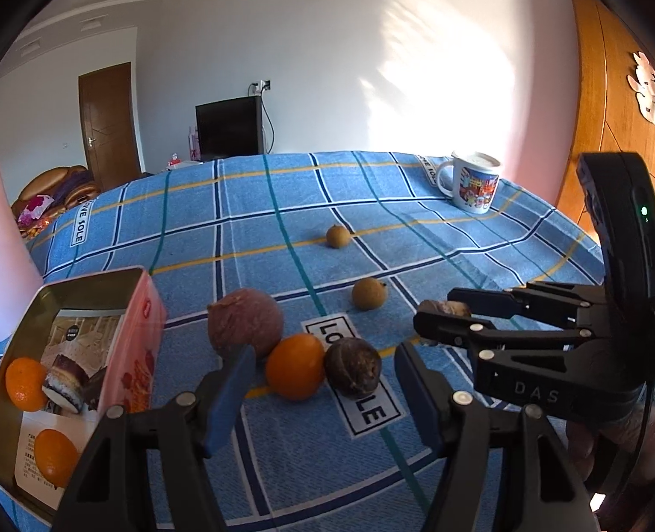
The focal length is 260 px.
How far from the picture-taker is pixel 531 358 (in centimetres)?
7.8

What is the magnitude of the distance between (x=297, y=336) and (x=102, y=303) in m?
0.19

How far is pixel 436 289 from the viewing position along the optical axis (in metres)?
0.23

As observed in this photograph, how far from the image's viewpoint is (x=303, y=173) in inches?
15.07

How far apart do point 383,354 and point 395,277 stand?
0.09 m

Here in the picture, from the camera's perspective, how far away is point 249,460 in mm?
105

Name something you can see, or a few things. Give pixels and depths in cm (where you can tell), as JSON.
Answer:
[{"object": "purple round fruit", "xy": [245, 322], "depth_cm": 13.5}, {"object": "dark brown fruit", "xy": [353, 366], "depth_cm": 13.1}, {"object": "pink tin", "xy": [74, 368]}]

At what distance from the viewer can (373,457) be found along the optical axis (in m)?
0.11

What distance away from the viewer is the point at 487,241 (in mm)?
321

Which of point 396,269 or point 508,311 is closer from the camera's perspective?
point 508,311

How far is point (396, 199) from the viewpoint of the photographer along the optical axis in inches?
15.88

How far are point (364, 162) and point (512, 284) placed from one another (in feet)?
1.00

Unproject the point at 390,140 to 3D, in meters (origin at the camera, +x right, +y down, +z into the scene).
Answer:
(0.306, -0.610, 1.136)

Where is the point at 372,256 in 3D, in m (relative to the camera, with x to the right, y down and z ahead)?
(0.047, -0.010, 0.272)

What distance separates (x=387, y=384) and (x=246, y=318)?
0.10 meters

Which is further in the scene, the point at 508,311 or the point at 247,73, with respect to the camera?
the point at 247,73

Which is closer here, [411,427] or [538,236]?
[411,427]

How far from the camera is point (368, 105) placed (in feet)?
3.61
